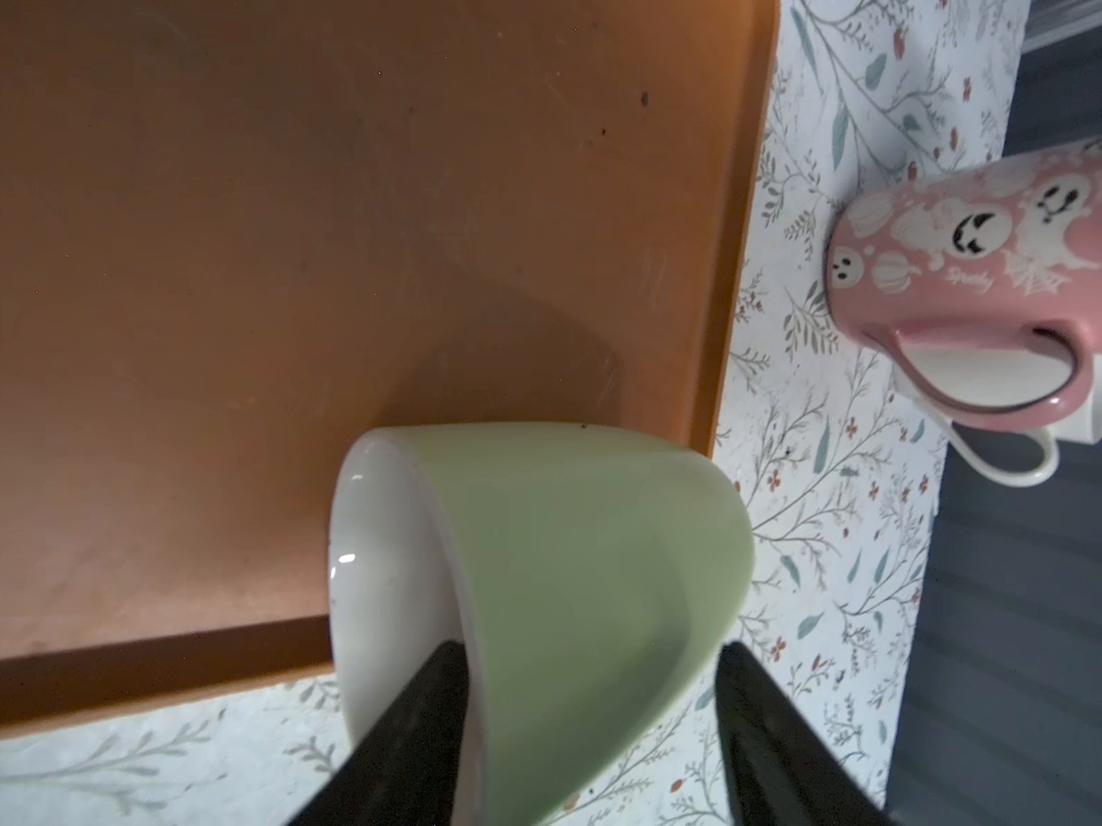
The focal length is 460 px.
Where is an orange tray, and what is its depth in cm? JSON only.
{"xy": [313, 221], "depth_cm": 11.9}
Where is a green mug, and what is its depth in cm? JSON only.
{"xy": [557, 546], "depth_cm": 8.3}
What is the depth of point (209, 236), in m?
0.11
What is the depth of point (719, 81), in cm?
19.8
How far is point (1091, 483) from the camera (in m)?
0.38
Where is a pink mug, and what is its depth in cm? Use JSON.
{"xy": [988, 270], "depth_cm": 21.1}
